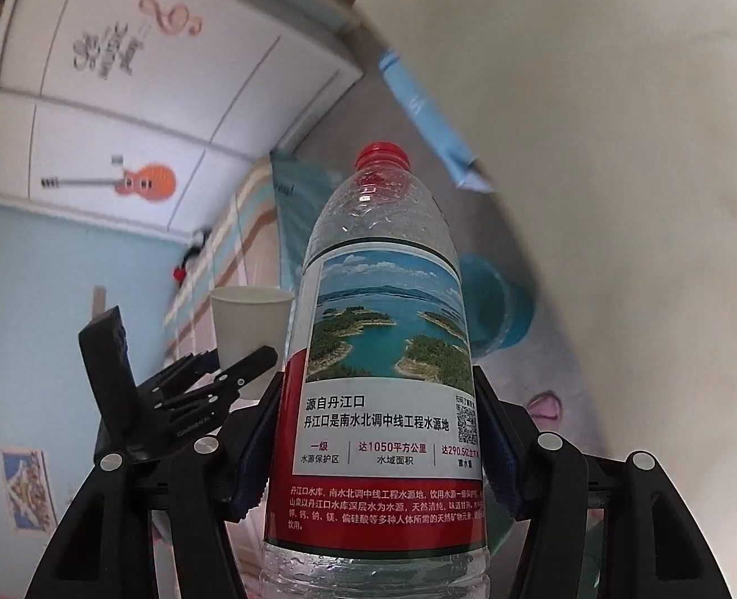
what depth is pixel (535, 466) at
About 70 millimetres.
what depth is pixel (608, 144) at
About 163 millimetres.
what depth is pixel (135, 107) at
About 1327 millimetres.
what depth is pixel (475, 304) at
About 873 millimetres.
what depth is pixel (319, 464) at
About 73 millimetres.
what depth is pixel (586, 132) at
About 174 millimetres.
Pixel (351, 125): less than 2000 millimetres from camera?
yes
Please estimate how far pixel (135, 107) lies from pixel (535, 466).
Around 2116 millimetres.
